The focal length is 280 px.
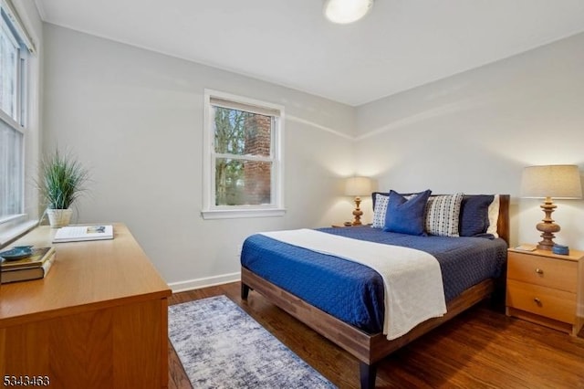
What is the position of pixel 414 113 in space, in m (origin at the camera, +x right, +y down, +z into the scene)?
(1.58, -1.04, 3.66)

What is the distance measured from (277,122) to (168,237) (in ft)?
6.22

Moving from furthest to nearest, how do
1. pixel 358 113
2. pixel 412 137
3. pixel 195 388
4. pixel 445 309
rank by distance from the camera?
1. pixel 358 113
2. pixel 412 137
3. pixel 445 309
4. pixel 195 388

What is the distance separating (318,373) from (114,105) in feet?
8.96

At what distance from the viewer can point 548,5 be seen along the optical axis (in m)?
2.07

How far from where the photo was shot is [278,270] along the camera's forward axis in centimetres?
212

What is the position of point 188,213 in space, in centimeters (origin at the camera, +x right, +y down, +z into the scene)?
(-109, 20, 299)

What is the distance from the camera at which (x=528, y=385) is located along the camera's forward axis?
1558mm

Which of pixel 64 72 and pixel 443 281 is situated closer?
pixel 443 281

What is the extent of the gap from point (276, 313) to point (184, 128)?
2040 mm

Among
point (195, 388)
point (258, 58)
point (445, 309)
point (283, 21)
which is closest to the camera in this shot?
point (195, 388)

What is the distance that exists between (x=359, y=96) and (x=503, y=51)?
168 centimetres

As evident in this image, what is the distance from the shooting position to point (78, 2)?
210 centimetres

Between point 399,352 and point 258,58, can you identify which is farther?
point 258,58

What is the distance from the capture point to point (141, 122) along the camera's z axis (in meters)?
2.73

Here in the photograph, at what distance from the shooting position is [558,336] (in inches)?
83.3

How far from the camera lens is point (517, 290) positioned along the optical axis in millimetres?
2373

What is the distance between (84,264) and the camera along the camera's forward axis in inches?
42.0

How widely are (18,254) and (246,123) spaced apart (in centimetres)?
275

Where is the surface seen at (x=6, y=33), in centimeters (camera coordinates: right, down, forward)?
(-171, -97, 171)

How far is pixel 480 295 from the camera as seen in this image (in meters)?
2.38

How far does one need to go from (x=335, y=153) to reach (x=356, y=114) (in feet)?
2.61

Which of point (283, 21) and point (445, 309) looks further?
point (283, 21)
